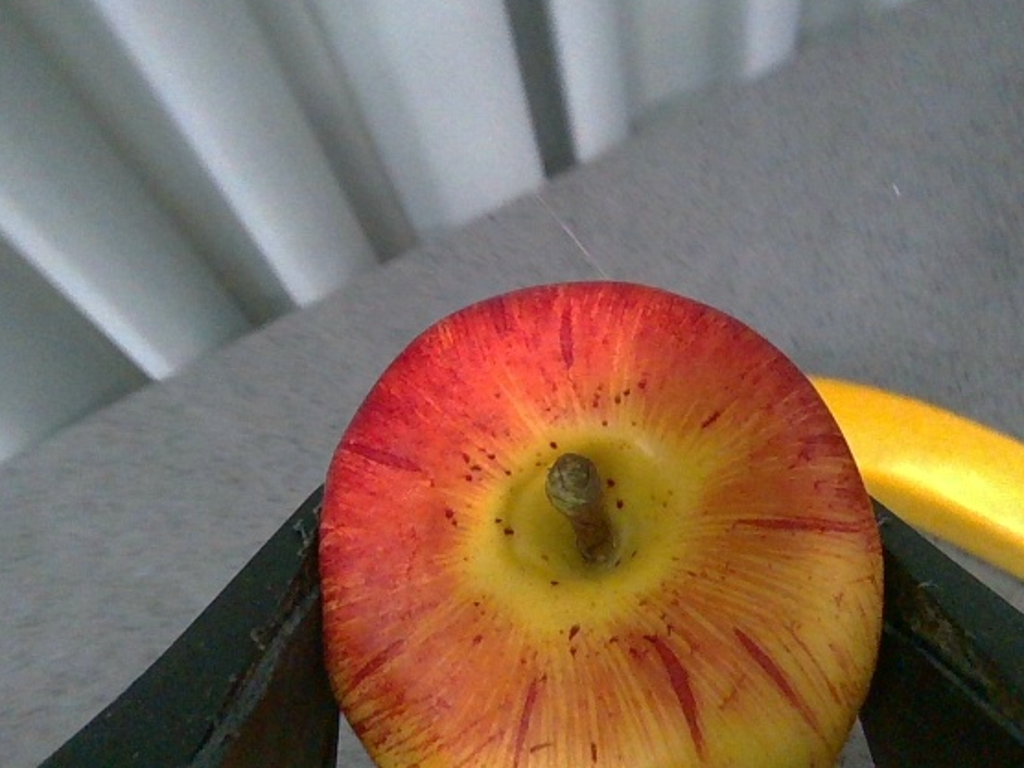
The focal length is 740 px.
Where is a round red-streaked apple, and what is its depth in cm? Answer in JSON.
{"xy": [697, 630], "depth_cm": 6.8}
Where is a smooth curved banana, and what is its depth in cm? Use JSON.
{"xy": [967, 483], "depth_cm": 23.4}
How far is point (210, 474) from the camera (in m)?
0.34
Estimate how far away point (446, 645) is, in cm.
7.0
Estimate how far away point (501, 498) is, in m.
0.08
